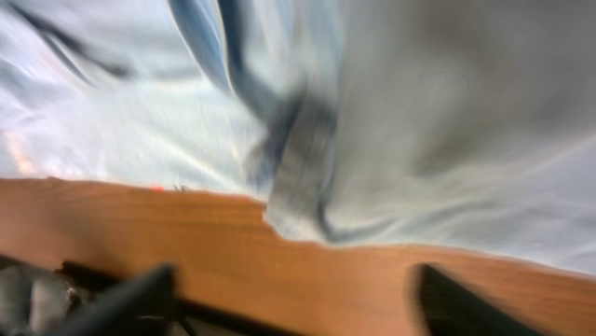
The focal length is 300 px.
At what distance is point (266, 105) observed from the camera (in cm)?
15.9

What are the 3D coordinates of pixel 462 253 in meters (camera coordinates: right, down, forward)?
(0.098, 0.051, 0.176)

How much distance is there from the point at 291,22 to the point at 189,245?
0.232 meters

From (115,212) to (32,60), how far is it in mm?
162

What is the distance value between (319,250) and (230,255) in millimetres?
93

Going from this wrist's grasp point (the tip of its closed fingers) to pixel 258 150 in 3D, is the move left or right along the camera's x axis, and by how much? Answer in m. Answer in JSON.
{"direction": "left", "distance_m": 0.022}

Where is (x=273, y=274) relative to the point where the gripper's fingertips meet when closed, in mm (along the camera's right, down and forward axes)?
(-19, 61, 172)

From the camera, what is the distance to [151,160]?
0.211 meters

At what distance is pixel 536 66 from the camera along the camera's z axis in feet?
0.358

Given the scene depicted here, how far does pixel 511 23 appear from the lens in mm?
104

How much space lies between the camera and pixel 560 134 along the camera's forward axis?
0.394ft

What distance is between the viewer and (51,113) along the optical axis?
21.9 cm

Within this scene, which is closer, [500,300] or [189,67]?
[189,67]

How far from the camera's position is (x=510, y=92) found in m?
0.117

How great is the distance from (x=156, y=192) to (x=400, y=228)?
193mm

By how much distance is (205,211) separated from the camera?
0.243m

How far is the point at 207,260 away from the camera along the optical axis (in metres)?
0.296

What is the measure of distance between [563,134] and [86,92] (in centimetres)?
25.4

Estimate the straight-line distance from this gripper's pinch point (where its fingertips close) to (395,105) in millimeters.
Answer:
88

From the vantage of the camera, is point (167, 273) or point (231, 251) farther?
point (231, 251)

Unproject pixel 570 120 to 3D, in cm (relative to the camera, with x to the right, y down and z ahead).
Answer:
(10.7, -1.8, 11.6)

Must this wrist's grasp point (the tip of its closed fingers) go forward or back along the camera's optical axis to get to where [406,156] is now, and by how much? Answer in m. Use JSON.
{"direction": "forward", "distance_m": 0.055}

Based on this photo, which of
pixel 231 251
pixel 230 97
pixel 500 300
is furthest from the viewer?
pixel 231 251

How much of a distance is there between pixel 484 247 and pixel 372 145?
0.292 feet

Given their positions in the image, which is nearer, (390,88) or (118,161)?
(390,88)

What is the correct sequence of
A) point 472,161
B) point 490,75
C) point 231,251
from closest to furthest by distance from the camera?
point 490,75 → point 472,161 → point 231,251

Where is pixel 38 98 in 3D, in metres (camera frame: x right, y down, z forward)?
(-0.182, -0.048, 0.211)
